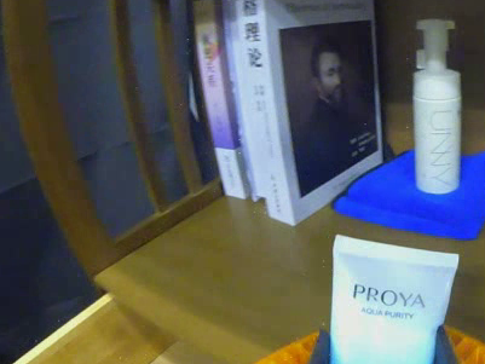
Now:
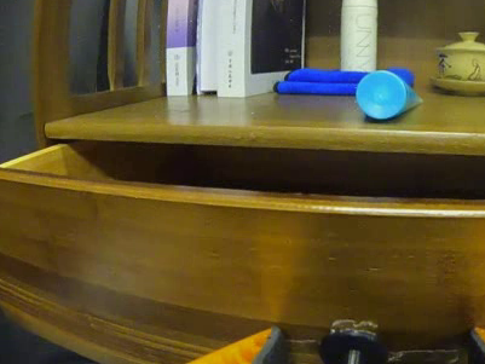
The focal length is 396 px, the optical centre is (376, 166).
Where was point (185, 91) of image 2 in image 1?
[243, 195]
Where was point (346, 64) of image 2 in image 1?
[420, 173]
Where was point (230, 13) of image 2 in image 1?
[263, 132]
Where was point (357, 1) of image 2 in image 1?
[431, 93]
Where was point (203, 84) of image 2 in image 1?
[256, 194]
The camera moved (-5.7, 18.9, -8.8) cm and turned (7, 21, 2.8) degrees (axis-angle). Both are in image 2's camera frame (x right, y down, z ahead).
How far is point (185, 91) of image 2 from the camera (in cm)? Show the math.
Same point in image 1: (243, 195)
Lens distortion: too large to triangulate
Depth by eye ≈ 40.4 cm
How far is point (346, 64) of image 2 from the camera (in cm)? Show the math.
Same point in image 1: (420, 173)
Lens distortion: too large to triangulate
Depth by eye ≈ 44.4 cm
